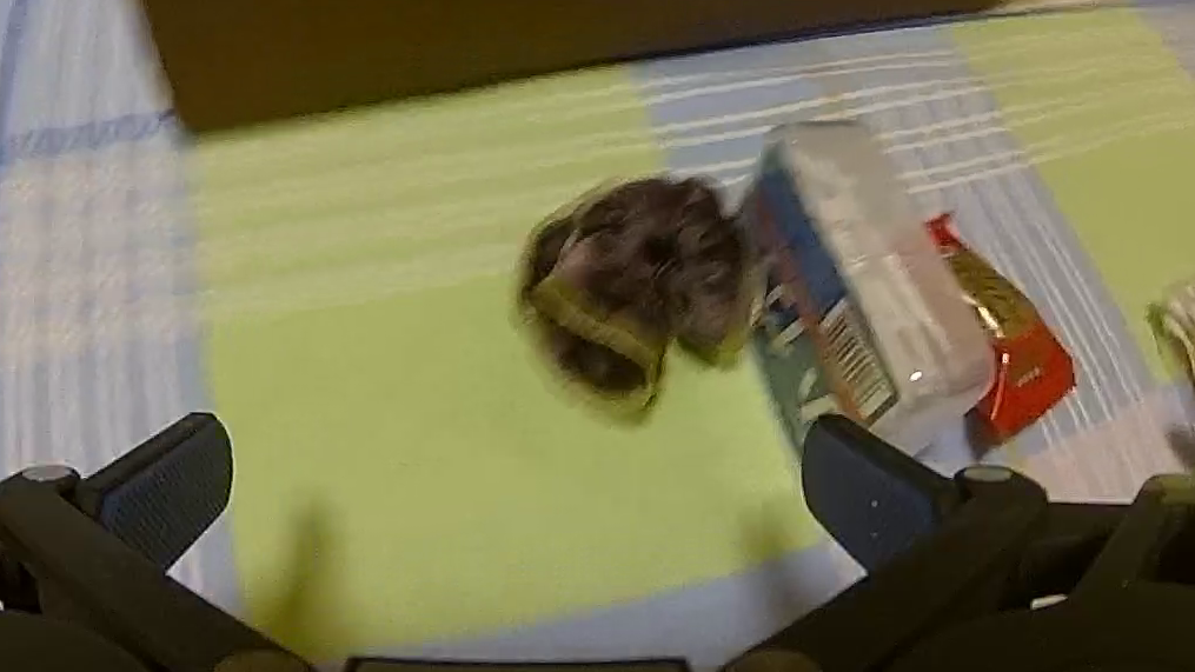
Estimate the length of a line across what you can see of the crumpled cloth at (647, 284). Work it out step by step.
Physical span ≈ 6.2 cm
Edge pixels: (539, 349), (742, 229)
Span in the image = √((742 - 539)² + (349 - 229)²) = 236 px
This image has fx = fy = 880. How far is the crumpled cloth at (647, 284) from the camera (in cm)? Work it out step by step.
Depth = focal length × physical span / span in the image = 880 × 6.2 / 236 = 23.1 cm
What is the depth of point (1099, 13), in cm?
35.1
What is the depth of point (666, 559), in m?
0.207
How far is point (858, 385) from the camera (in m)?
0.192
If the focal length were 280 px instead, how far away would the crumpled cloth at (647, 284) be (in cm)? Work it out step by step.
Depth = focal length × physical span / span in the image = 280 × 6.2 / 236 = 7.4 cm
